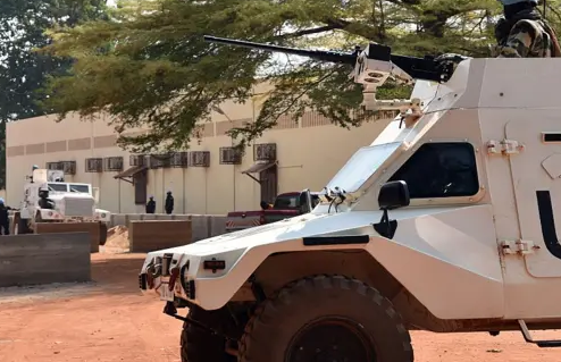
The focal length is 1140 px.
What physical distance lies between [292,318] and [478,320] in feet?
5.00

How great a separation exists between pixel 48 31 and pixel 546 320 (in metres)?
21.6

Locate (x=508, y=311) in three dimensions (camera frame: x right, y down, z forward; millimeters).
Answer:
(1595, 915, 7972)

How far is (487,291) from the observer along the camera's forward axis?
790 cm

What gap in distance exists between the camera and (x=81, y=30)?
86.1ft

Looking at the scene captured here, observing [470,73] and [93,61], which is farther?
[93,61]

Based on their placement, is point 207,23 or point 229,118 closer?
point 207,23

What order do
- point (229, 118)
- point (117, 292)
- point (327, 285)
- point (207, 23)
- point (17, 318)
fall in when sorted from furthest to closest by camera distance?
1. point (229, 118)
2. point (207, 23)
3. point (117, 292)
4. point (17, 318)
5. point (327, 285)

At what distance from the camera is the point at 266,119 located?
27145 mm

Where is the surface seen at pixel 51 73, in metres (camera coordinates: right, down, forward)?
(-15.33, -7.23, 76.78)

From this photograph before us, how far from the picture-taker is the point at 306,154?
4091 cm

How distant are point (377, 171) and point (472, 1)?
15.6 m

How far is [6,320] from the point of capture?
17105mm

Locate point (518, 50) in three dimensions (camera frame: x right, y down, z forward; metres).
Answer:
(1.90, -1.04, 9.10)

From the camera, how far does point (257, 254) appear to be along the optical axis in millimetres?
7464

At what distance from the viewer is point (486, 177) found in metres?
8.26

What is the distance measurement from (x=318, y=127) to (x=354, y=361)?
32.6m

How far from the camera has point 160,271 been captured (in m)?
8.56

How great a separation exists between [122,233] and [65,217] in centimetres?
420

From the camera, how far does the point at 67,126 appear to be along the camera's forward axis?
61.2m

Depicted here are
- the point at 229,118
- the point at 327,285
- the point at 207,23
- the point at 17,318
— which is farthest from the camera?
the point at 229,118

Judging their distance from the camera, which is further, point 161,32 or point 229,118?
point 229,118

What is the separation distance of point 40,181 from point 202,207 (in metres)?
8.66
